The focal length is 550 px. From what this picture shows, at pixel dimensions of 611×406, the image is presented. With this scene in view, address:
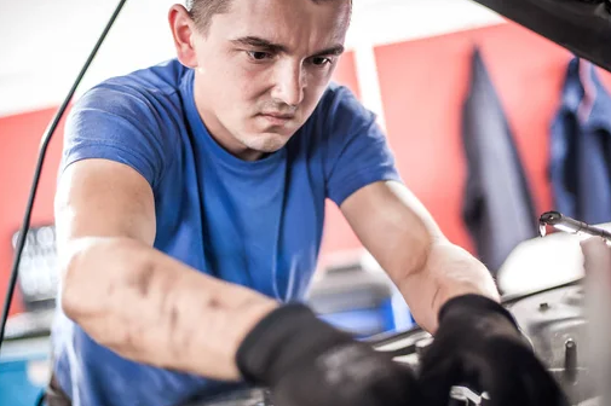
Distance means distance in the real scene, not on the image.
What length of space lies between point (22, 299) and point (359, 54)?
1.18m

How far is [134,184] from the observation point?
1.96 feet

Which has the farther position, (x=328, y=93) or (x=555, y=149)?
(x=555, y=149)

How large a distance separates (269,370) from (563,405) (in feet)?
0.68

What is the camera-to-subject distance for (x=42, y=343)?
4.07 ft

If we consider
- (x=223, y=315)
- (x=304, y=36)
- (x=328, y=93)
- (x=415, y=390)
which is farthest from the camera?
(x=328, y=93)

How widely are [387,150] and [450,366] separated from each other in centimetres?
50

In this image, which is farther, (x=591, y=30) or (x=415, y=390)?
(x=591, y=30)

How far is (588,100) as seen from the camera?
1.72 metres

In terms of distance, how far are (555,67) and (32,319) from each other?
5.59ft

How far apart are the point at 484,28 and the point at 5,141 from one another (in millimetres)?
1486

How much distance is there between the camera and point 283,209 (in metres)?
0.83

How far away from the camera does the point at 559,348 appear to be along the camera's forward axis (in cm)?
60

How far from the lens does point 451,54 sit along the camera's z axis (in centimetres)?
187

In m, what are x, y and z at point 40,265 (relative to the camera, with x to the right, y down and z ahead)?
(-0.59, 0.14, 1.21)

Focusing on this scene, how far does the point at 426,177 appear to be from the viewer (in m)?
1.77

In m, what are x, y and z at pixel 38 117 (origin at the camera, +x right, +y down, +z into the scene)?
(-0.55, -0.18, 1.12)

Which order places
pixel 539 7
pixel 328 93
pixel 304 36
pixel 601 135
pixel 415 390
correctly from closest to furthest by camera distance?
pixel 415 390 < pixel 304 36 < pixel 539 7 < pixel 328 93 < pixel 601 135

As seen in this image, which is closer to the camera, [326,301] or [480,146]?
[326,301]

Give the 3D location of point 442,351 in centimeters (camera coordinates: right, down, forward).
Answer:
(11, 11, 42)

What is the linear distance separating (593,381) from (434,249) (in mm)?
270

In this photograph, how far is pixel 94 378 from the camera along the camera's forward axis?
0.86 metres

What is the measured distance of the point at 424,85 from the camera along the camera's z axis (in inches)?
75.2
